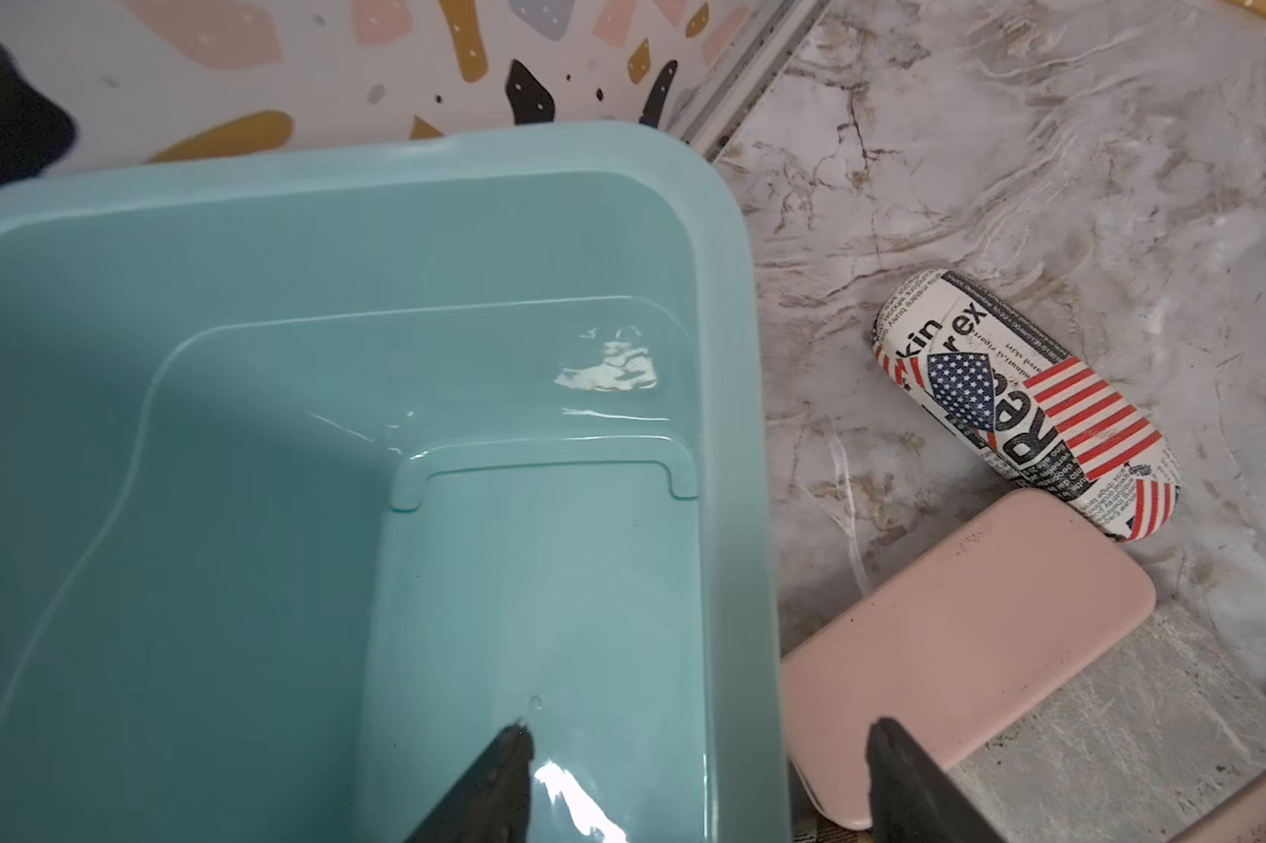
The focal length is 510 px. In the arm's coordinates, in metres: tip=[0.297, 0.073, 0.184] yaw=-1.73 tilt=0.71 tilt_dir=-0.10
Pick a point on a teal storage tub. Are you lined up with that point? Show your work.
Teal storage tub: at (373, 451)
Spot straight below the gripper: (698, 740)
Error right in the image: about -0.187 m
Error up in the image: about 0.098 m
Image right, in the arm's axes = (cos(yaw), sin(yaw)) = (cos(-1.73), sin(-1.73)) = (-0.159, -0.987)
Image up, in the arm's axes = (-sin(yaw), cos(yaw)) = (0.987, -0.159)
Move = error right * image right + error up * image up = -0.187 * (-0.159, -0.987) + 0.098 * (0.987, -0.159) = (0.126, 0.169) m
Target = tip + move = (0.297, 0.073) + (0.126, 0.169) = (0.423, 0.242) m
Length of the move = sqrt(0.126^2 + 0.169^2) = 0.211 m
Lined up (within 0.02 m)? 0.211 >= 0.02, so no
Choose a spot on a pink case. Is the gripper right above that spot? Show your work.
Pink case: at (1026, 594)
Spot straight below the gripper: (698, 740)
Error right in the image: about 0.130 m
Error up in the image: about 0.024 m
Image right, in the arm's axes = (cos(yaw), sin(yaw)) = (cos(-1.73), sin(-1.73)) = (-0.159, -0.987)
Image up, in the arm's axes = (-sin(yaw), cos(yaw)) = (0.987, -0.159)
Move = error right * image right + error up * image up = 0.130 * (-0.159, -0.987) + 0.024 * (0.987, -0.159) = (0.003, -0.132) m
Target = tip + move = (0.297, 0.073) + (0.003, -0.132) = (0.300, -0.059) m
Length of the move = sqrt(0.003^2 + (-0.132)^2) = 0.132 m
Lined up (within 0.02 m)? 0.132 >= 0.02, so no
